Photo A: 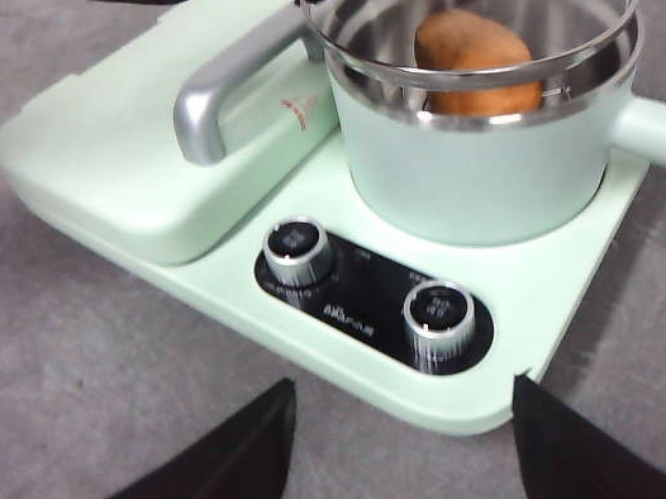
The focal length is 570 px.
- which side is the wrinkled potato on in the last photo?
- Right
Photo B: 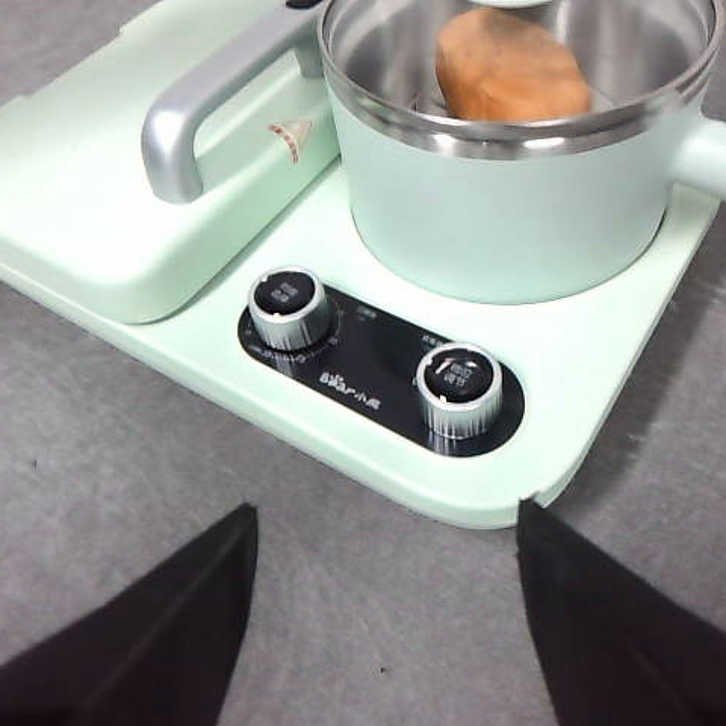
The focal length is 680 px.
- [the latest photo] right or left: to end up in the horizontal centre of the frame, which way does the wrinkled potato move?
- Left
